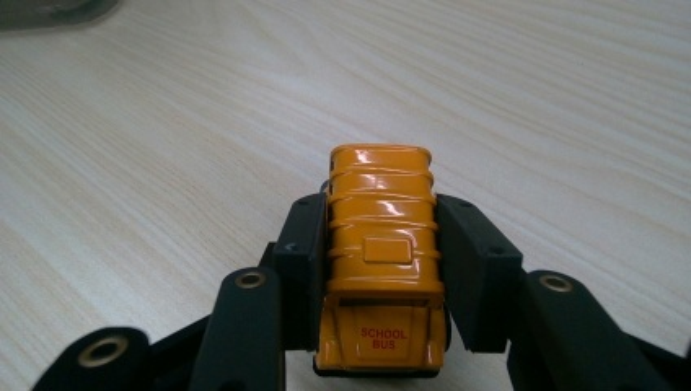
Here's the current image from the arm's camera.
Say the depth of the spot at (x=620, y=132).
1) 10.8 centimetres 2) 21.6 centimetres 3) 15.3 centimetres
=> 3)
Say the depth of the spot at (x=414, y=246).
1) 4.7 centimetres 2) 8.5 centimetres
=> 2)
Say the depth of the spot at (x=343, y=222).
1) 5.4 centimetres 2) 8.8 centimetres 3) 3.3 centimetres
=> 2)
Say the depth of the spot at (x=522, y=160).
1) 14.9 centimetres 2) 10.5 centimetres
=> 1)
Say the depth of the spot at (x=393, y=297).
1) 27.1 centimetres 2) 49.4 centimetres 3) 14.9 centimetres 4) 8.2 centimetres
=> 4)
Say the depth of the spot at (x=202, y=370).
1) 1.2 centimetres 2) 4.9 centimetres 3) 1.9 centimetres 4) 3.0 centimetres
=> 2)
